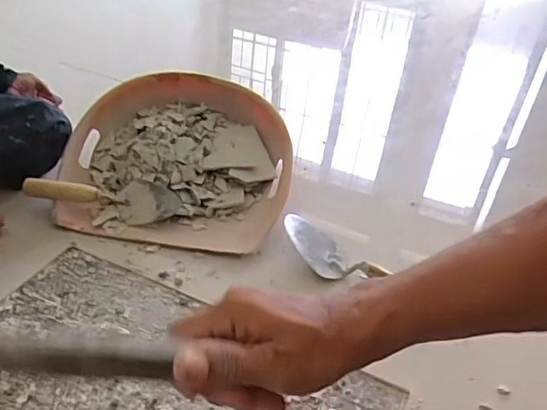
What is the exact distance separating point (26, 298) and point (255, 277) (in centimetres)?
35.8

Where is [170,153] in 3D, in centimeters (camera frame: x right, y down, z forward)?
(-19.6, -9.8, 100.6)

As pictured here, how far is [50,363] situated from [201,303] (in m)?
0.570

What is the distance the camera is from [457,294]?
1.174ft

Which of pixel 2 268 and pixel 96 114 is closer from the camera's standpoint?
pixel 2 268

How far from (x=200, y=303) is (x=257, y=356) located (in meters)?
0.528

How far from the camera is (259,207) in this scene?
1.004 metres

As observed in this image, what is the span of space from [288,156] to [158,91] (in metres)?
0.327

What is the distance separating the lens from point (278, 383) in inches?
12.84

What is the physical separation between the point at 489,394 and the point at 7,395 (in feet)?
2.129

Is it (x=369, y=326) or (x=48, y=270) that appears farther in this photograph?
(x=48, y=270)

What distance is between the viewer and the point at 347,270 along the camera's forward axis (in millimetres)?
899

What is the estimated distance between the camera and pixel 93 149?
1.045 m

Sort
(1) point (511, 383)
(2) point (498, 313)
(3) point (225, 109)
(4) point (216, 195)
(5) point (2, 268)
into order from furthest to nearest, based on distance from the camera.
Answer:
(3) point (225, 109), (4) point (216, 195), (5) point (2, 268), (1) point (511, 383), (2) point (498, 313)

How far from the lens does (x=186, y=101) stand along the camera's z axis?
3.687 ft

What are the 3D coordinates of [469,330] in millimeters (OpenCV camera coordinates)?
(140, 90, 378)

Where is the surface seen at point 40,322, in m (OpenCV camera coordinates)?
(-0.342, 0.173, 0.774)

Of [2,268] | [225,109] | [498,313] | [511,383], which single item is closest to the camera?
[498,313]

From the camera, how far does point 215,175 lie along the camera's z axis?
1.029m

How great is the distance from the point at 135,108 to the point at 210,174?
24.6 centimetres

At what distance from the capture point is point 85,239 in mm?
912

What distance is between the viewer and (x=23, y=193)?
0.965 m

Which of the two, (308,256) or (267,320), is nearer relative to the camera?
(267,320)
